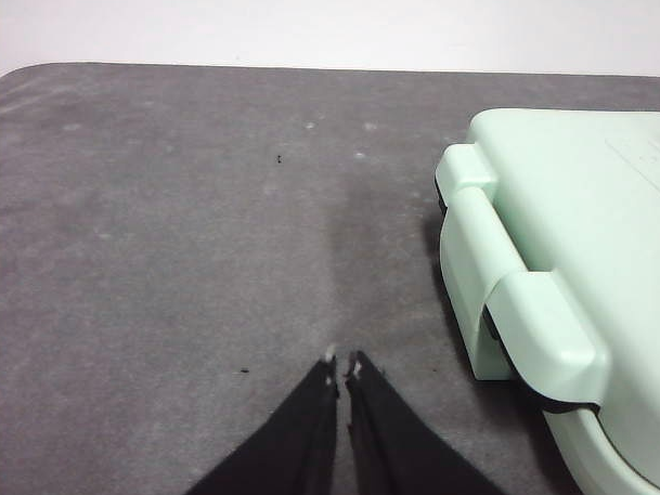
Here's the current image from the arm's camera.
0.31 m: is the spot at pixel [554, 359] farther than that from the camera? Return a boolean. False
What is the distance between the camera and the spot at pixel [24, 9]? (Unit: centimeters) 63.2 cm.
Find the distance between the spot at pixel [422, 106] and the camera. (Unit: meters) 0.574 m.
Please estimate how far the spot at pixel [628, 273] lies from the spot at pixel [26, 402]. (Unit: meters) 0.277 m.
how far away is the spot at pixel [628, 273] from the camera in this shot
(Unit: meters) 0.190 m.
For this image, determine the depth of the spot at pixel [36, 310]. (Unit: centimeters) 29.4 cm.
